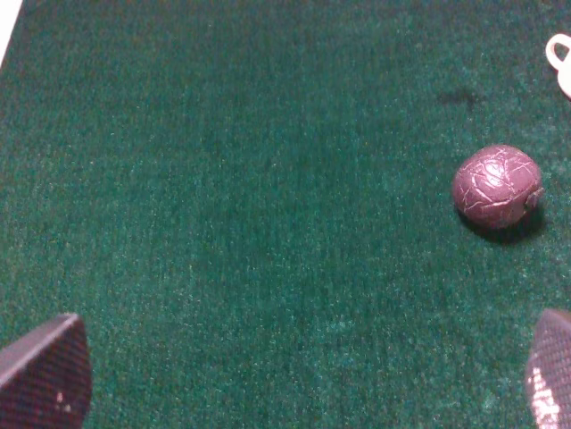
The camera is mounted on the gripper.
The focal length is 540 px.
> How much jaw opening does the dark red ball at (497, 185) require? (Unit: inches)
2.4
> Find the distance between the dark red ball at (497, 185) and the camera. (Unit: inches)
14.9
